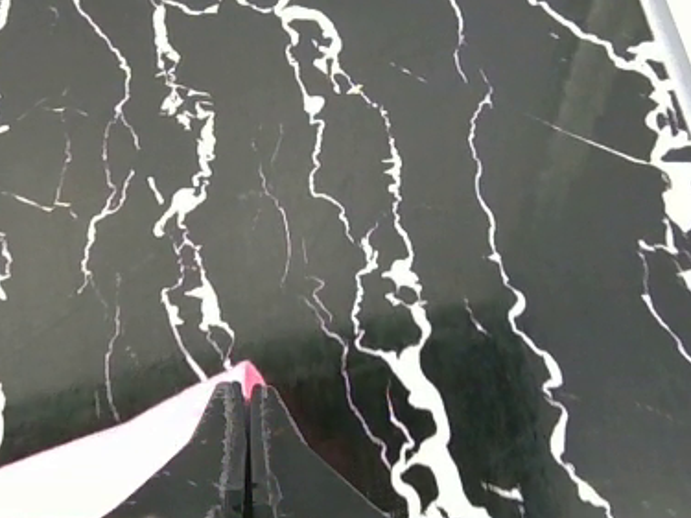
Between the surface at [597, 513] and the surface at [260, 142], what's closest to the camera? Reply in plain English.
The closer one is the surface at [597, 513].

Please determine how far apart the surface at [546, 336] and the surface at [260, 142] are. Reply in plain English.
It's about 116 millimetres.

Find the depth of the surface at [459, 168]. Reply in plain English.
Approximately 245 millimetres.

